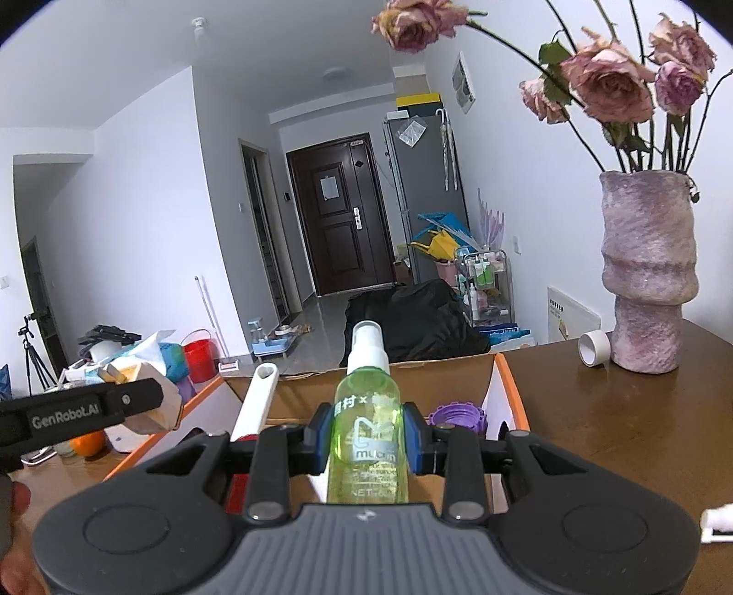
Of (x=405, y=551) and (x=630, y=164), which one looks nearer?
(x=405, y=551)

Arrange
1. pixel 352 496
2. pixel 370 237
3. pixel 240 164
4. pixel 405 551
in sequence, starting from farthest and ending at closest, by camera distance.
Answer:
pixel 370 237 → pixel 240 164 → pixel 352 496 → pixel 405 551

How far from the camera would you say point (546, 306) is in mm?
1349

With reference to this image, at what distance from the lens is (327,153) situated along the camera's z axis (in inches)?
164.81

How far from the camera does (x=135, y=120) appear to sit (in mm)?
2123

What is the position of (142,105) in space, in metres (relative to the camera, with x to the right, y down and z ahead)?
(-2.055, -2.051, 2.078)

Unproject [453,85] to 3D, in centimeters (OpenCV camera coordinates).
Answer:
(57.7, -164.8, 180.7)

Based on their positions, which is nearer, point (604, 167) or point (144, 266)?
point (604, 167)

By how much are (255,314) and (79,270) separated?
213.1cm

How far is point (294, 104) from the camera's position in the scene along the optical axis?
3691mm

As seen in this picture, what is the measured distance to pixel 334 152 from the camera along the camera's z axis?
13.719 feet

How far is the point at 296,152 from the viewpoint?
4.198 metres

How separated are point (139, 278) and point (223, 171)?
1.238m

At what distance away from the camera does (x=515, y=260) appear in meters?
1.689

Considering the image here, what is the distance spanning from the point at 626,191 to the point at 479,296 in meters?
1.611

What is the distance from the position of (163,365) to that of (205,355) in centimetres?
246.7

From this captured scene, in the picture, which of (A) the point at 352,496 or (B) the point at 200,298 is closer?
(A) the point at 352,496

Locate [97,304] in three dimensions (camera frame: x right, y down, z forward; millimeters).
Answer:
(-2798, -273, 2714)

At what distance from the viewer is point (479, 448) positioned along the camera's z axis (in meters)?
0.089

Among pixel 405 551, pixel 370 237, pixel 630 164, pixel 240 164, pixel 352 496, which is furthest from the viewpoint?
pixel 370 237

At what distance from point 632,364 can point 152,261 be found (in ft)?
10.495

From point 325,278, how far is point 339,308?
0.969 meters

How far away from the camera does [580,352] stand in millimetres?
393
